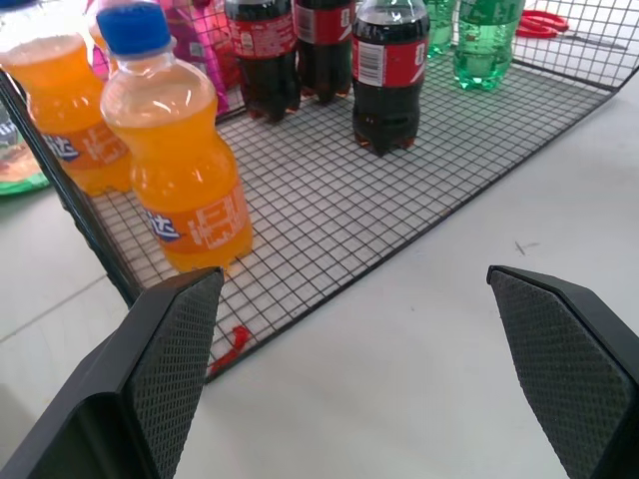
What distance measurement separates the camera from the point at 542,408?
81mm

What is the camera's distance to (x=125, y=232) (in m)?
0.307

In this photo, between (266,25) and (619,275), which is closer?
(619,275)

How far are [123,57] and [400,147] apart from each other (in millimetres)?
247

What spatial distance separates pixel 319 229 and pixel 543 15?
1.705ft

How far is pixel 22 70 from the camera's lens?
0.853 feet

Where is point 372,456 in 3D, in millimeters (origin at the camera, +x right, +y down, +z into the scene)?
(25, 99, 180)

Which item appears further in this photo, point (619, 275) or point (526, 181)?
point (526, 181)

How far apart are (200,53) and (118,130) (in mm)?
272

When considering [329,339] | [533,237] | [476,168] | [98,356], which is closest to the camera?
[98,356]

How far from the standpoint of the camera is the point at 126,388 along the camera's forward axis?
0.193 feet

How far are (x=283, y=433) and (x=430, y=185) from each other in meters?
0.220

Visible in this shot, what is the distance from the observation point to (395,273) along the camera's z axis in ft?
0.838

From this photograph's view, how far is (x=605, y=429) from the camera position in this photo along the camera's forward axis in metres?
0.063

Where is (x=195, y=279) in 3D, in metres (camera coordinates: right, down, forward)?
(-0.028, 0.008, 0.089)

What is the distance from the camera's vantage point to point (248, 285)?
0.259 metres

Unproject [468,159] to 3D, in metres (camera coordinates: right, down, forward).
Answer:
(0.131, -0.073, 0.340)

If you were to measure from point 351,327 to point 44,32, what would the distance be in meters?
0.285

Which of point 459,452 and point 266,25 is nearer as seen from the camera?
point 459,452

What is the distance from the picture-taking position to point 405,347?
21.8 cm

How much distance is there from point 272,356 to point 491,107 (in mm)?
341

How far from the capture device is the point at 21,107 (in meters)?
0.139

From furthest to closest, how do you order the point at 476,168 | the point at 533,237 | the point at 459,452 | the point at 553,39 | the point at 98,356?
the point at 553,39
the point at 476,168
the point at 533,237
the point at 459,452
the point at 98,356
